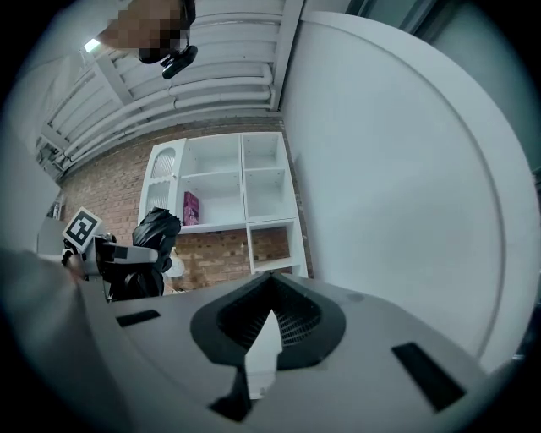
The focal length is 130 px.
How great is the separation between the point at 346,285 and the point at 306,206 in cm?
64.9

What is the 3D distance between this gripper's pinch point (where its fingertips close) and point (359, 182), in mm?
559

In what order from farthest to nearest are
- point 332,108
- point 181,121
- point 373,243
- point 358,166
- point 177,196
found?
point 181,121 > point 177,196 > point 332,108 > point 358,166 > point 373,243

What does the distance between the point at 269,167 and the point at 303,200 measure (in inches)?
16.50

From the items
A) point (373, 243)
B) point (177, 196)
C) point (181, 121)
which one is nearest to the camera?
point (373, 243)

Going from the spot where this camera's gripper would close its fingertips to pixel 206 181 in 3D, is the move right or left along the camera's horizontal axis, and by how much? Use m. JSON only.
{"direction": "left", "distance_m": 0.441}

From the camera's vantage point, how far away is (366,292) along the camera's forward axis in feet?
1.424

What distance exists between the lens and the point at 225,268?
3.008 feet

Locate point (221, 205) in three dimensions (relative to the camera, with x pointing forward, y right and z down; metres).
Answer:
(0.949, -0.387, -0.056)

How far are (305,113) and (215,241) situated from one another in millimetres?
1234

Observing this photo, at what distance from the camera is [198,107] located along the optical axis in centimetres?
106.3

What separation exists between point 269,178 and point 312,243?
606 mm

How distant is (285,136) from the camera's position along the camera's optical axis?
1.314m

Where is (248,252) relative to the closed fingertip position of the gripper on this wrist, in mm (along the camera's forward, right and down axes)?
(864, -181, 263)

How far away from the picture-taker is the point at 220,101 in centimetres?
103.4

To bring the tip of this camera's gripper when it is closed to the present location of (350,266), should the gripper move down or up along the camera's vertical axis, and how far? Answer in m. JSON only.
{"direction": "down", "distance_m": 0.220}

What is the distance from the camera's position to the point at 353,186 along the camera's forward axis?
0.513 metres

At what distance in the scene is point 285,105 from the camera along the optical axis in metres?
1.236

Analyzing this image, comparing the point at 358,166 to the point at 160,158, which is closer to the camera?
the point at 358,166

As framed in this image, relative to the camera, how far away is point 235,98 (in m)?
1.025

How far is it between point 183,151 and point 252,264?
2.874 ft

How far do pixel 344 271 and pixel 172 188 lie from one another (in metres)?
1.111

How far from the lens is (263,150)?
1.029 metres

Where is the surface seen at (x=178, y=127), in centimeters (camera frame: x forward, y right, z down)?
(119.0, -114.4, -104.6)

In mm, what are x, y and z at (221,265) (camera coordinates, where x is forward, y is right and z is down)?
(919, -398, 413)
